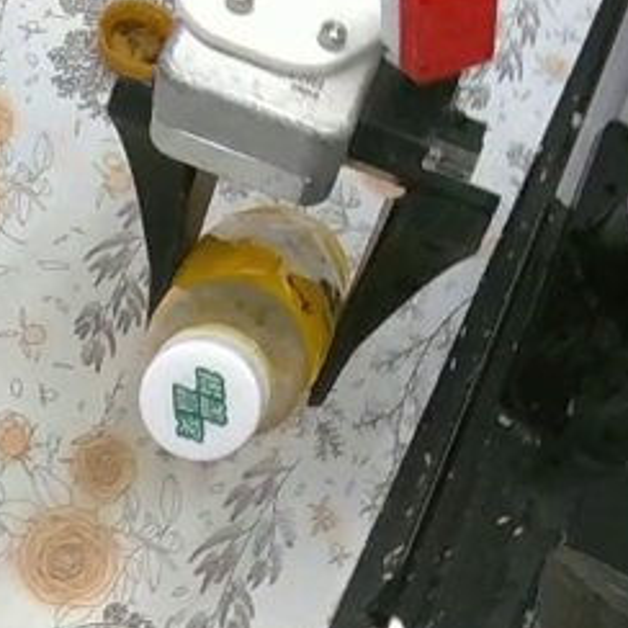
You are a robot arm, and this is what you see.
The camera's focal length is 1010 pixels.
(1) If you index the photo as a matrix with rows counted from the top, does the white cap located at x=204, y=395 sit in an earlier row than the bottle located at x=279, y=292?
Solution: no
(2) If this photo were printed across a two-page spread, which page would the white cap located at x=204, y=395 be on, left or right?
Solution: left
(3) To centre the white cap located at x=204, y=395 in a zoomed-in view, which direction should the image itself be dragged, left or right?
Solution: right
